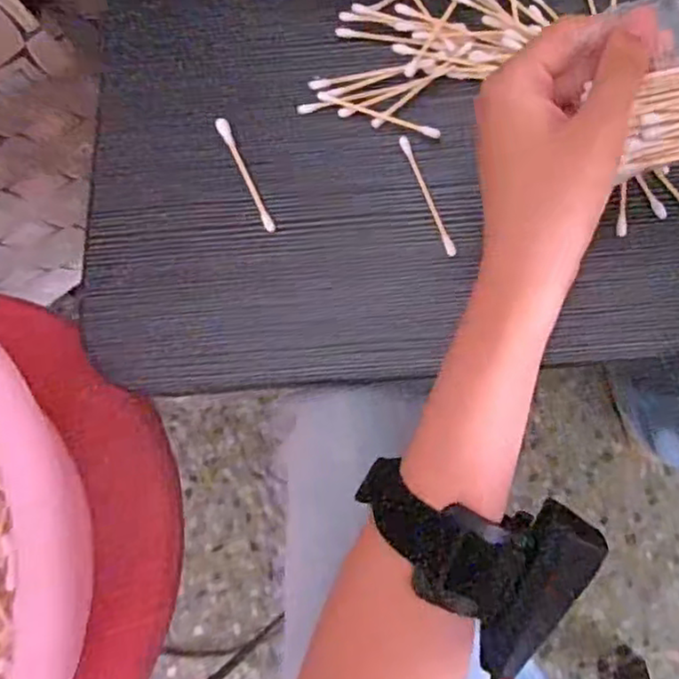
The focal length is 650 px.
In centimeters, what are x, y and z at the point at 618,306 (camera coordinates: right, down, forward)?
(14.8, -1.7, 32.5)

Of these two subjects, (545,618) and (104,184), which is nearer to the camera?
(545,618)

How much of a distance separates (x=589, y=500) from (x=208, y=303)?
55.2cm

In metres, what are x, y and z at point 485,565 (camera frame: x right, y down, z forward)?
(0.060, 0.087, 0.268)

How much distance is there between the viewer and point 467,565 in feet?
0.871

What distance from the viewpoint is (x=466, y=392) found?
256mm

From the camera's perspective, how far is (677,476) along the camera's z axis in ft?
2.375

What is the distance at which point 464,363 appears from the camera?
257mm

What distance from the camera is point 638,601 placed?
2.361 feet

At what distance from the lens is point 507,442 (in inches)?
10.62

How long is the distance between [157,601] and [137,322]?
15.7cm

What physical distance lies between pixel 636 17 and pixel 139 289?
0.283 m

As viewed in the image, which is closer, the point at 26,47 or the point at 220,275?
the point at 220,275

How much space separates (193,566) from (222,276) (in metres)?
0.542

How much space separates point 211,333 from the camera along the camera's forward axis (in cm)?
38.5

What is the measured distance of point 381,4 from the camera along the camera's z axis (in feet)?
1.119

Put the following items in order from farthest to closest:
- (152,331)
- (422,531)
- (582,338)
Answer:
(152,331), (582,338), (422,531)

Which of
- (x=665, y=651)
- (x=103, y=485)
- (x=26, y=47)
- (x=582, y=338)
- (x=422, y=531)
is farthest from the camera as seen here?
(x=665, y=651)

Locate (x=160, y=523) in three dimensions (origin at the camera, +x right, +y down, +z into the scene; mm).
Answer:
(-94, 98, 415)

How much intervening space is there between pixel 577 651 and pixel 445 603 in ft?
1.872

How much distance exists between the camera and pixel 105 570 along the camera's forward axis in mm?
402

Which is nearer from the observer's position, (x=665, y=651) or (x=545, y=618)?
(x=545, y=618)

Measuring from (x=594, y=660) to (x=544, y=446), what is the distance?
0.226 m
